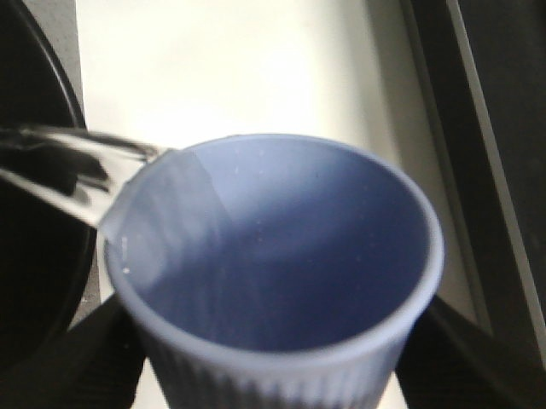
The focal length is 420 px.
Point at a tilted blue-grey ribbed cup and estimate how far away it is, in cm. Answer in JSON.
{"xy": [281, 247], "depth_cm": 14.6}
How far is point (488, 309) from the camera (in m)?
0.250
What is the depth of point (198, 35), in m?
0.385
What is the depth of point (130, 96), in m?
0.398
